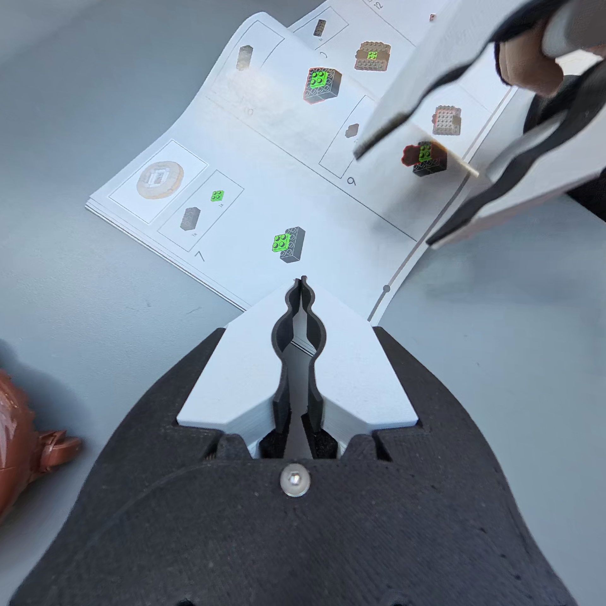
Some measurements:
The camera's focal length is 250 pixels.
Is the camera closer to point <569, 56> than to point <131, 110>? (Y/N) N
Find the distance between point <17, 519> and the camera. The z-distance from the camera to point <17, 519> is 4.2 inches.
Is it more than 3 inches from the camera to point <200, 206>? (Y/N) Y
